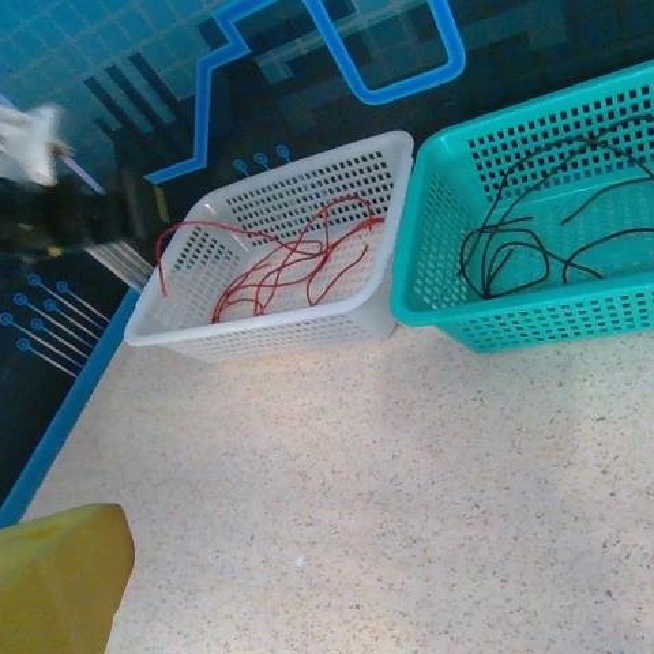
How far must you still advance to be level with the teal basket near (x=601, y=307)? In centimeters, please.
about 30.3 centimeters
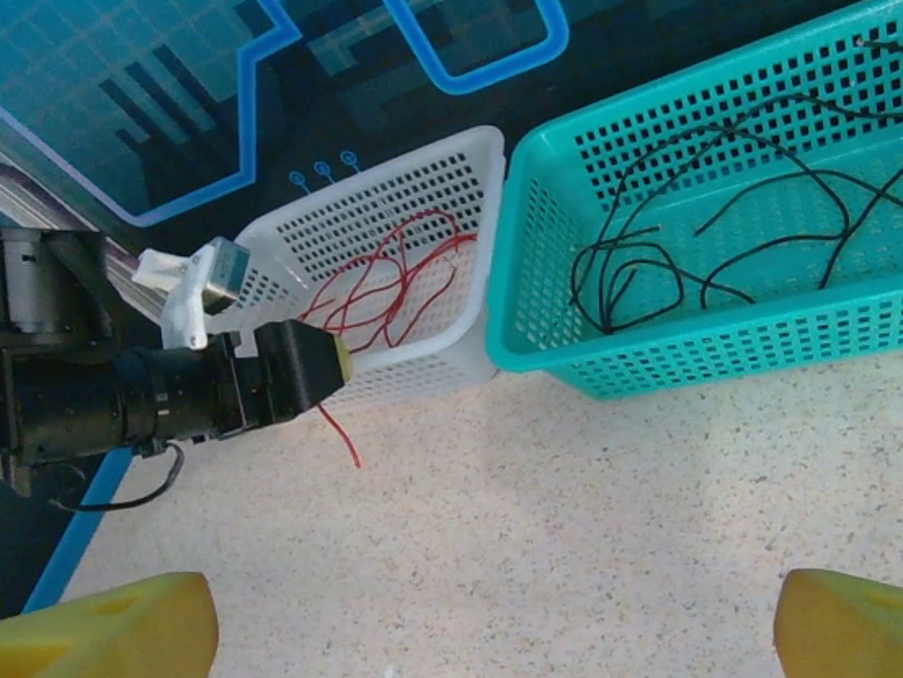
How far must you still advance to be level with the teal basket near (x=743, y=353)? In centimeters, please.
about 29.8 centimeters
